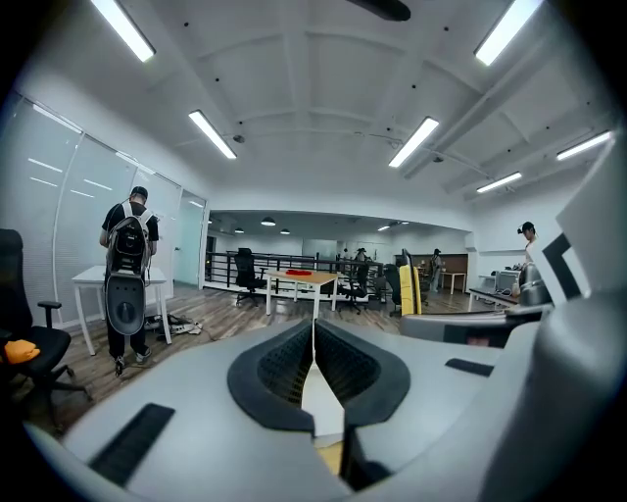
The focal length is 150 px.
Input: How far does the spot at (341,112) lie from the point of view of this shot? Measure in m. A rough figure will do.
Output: 2.04 m
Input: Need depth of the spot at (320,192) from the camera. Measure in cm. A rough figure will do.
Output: 338 cm
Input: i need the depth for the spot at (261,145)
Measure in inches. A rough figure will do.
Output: 115 in
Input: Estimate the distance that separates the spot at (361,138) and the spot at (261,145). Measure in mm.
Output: 2231 mm
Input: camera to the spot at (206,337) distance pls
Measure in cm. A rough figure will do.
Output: 138 cm
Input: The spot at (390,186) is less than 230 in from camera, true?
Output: yes
